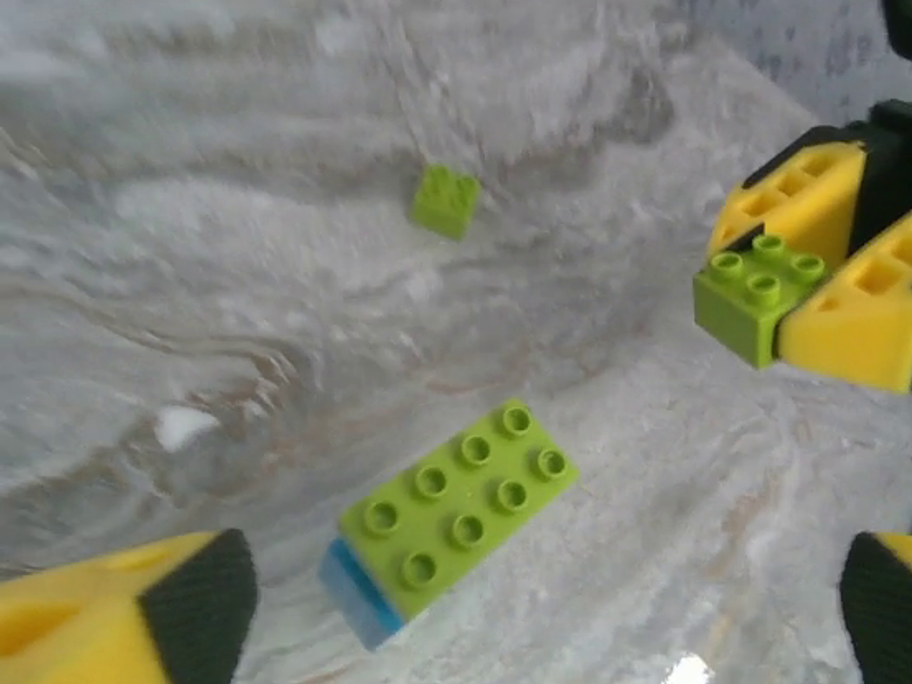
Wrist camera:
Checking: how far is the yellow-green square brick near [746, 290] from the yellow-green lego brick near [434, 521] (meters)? roughly 0.108 meters
